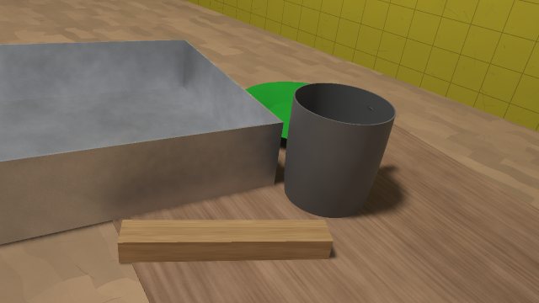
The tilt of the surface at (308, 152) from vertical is 2 degrees.
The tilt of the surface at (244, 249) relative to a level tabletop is 90 degrees.
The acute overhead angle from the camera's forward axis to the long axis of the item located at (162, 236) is 77 degrees.
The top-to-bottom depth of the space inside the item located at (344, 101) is 8.1 centimetres.
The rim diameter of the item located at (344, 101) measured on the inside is 7.6 centimetres.
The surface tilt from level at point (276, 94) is 21 degrees.
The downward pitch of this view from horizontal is 29 degrees.
